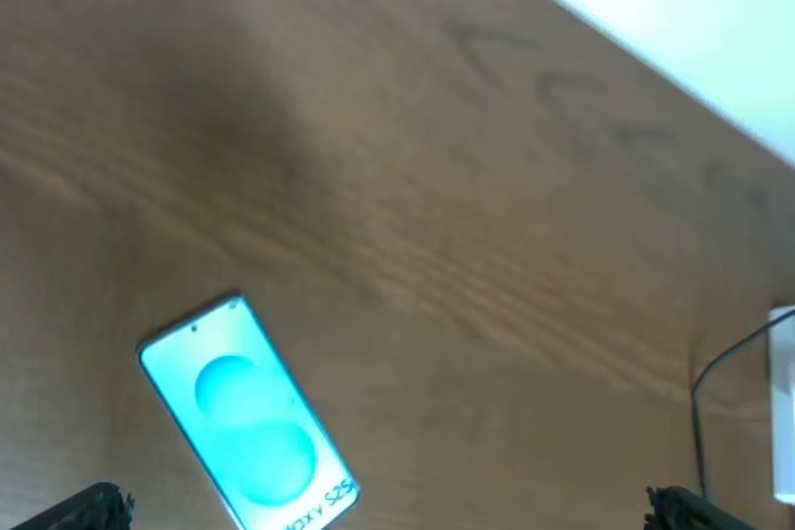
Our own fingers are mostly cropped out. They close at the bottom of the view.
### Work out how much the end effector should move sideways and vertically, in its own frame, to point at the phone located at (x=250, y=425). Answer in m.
The sideways and vertical offset from the gripper's axis to the phone located at (x=250, y=425) is 0.078 m to the left and 0.127 m down.

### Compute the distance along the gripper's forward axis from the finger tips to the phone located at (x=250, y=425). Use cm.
Measured along the approach axis, the fingertips are short of the phone located at (x=250, y=425) by 19.6 cm.

